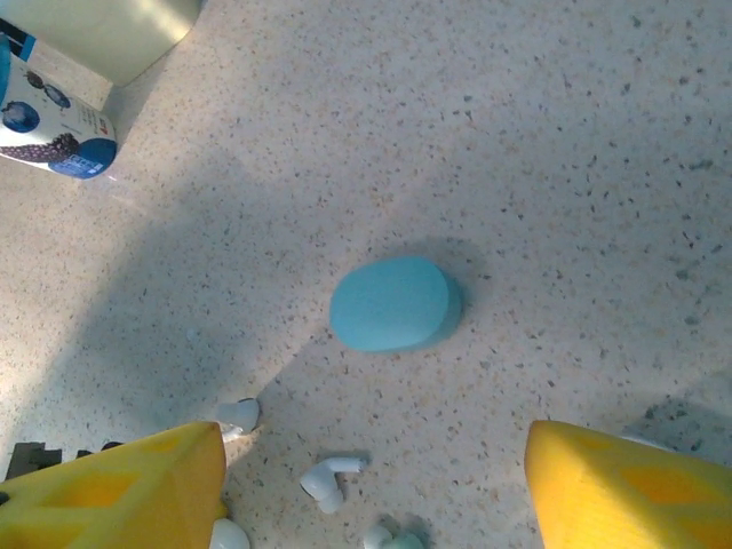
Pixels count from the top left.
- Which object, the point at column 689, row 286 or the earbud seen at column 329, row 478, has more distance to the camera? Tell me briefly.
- I think the earbud seen at column 329, row 478.
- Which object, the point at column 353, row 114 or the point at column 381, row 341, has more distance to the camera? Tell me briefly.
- I think the point at column 353, row 114.
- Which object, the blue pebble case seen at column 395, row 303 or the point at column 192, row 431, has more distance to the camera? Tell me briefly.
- I think the blue pebble case seen at column 395, row 303.
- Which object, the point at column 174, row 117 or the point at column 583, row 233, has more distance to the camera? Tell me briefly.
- I think the point at column 174, row 117.
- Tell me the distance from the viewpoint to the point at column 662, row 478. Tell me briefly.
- Around 7.0cm.
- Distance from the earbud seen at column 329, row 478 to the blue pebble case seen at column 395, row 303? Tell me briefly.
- roughly 8.9cm
